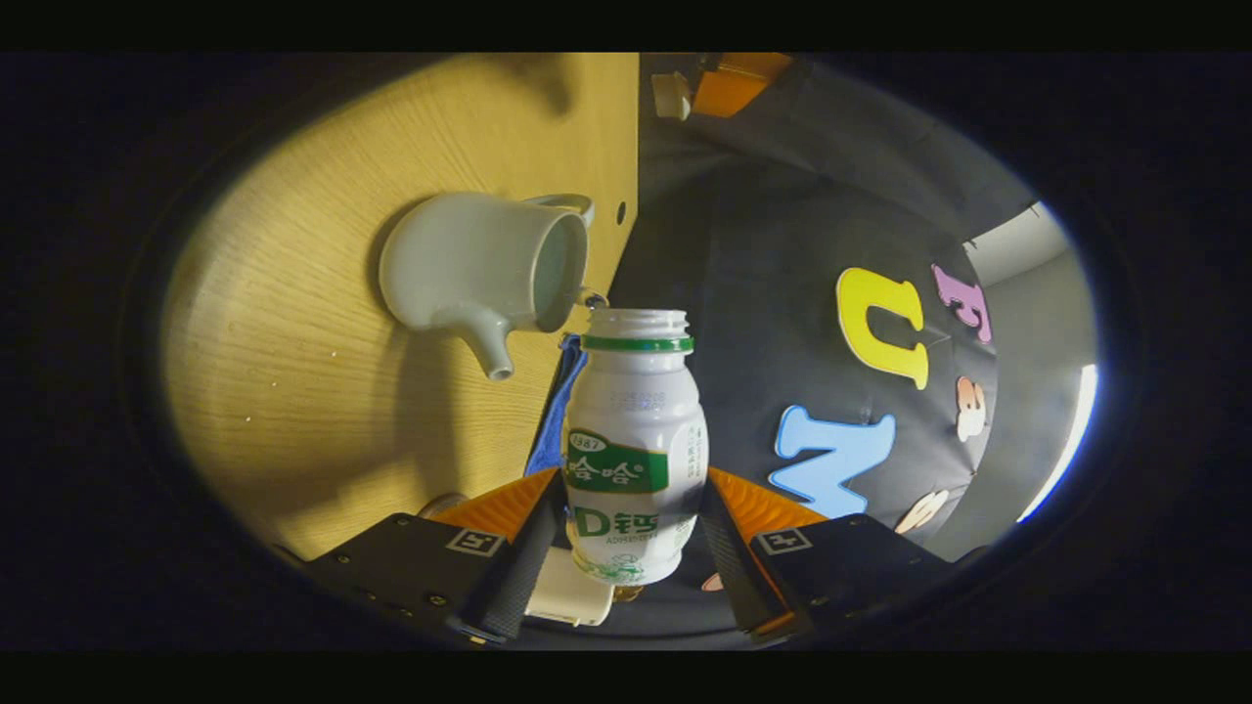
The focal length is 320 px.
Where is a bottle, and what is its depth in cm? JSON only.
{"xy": [634, 451], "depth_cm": 10.7}
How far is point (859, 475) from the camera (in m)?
0.467
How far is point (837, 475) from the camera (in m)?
0.470
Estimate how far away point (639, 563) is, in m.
0.121
